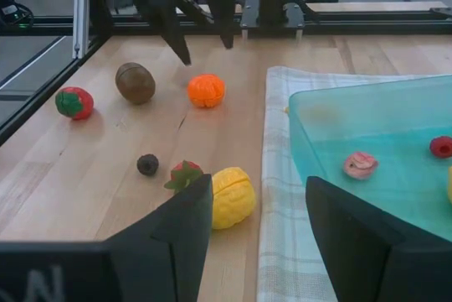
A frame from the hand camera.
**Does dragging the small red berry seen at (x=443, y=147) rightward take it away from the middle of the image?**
yes

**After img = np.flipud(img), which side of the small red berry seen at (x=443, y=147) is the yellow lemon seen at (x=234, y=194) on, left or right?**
left

